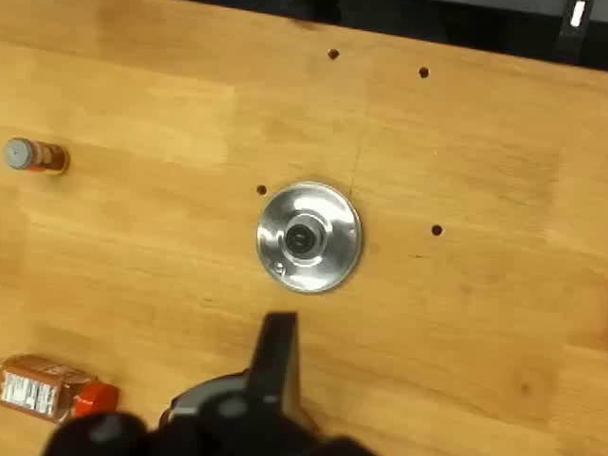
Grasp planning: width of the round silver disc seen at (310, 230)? 9.3 centimetres or so.
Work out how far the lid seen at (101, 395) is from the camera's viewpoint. 62.6 centimetres from the camera.
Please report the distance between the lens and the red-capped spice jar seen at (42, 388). I'd estimate 62.0 centimetres.
